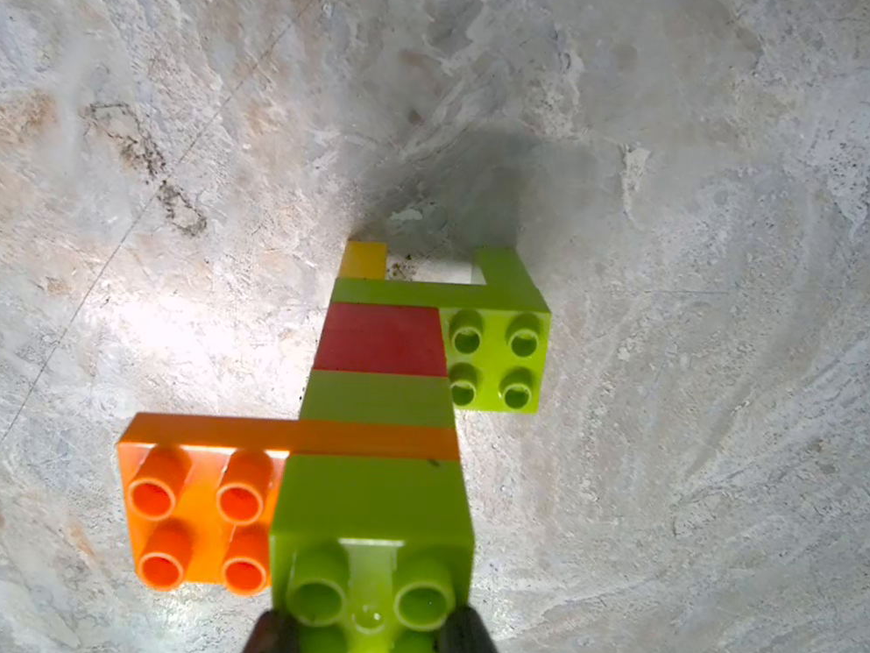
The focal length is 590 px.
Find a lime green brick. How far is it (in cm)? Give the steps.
Location: (374, 542)
Edges: (272, 576), (468, 584)
Size in the image = sqrt((468 - 272)^2 + (584 - 576)^2) = 196 px
Actual size: about 2.9 cm
Distance = focal length * actual size / size in the image = 590 * 2.9 / 196 = 8.7 cm
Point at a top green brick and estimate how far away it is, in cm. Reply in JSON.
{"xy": [497, 320], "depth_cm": 17.1}
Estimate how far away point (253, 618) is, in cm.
29.4
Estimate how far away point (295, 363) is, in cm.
23.9
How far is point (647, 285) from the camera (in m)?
0.22
